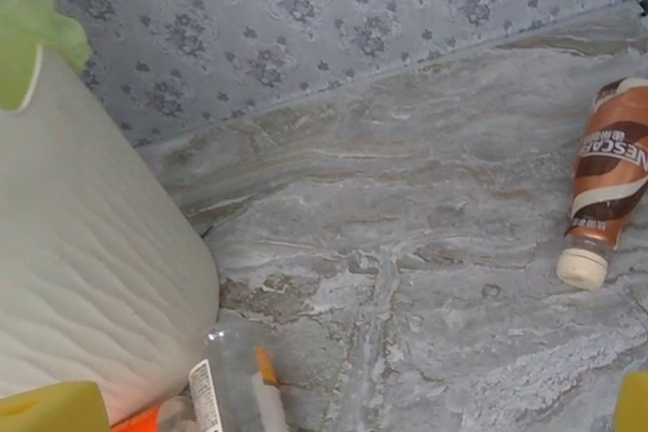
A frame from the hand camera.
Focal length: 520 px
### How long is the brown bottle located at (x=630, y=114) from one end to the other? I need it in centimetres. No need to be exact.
16

